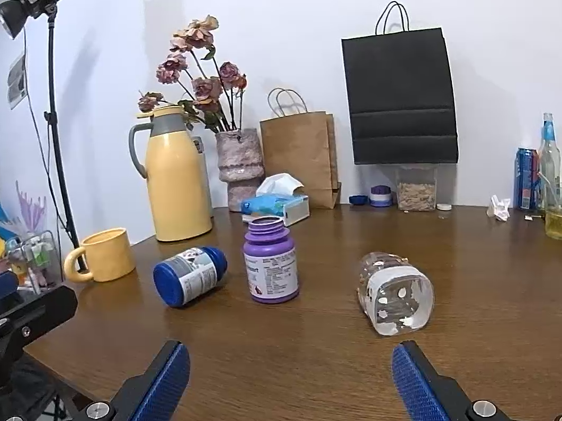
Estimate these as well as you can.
1. On a slide of this picture viewed from its printed side, which way from the upright purple bottle near (x=270, y=259) is the yellow mug, left or right?
left
2. Moving a pointer leftward across the image, is the blue-capped jar reached after the yellow mug?
no
3. If you cut the photo in half but wanted to keep the blue-capped jar, which half would you throw away, left or right?
right
